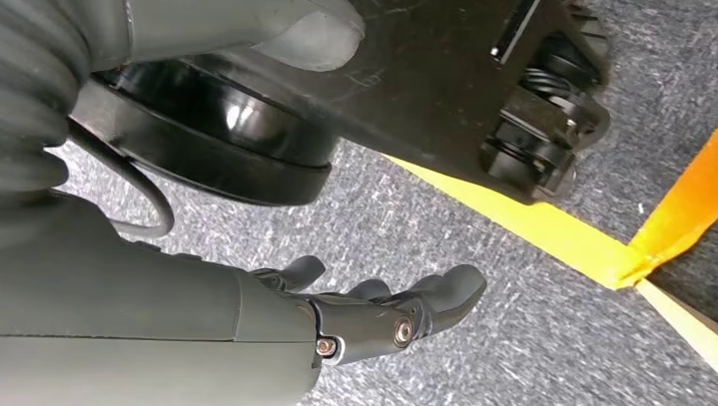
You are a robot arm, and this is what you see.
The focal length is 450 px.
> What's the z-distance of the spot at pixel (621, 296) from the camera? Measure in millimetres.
489 millimetres.
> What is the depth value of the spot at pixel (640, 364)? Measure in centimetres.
47.8 centimetres.
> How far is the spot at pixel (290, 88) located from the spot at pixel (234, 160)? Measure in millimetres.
31 millimetres.
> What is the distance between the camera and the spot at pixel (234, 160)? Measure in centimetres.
15.3 centimetres.
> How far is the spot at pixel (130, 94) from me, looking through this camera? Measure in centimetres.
14.2 centimetres.
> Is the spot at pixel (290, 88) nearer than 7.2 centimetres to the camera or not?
No.
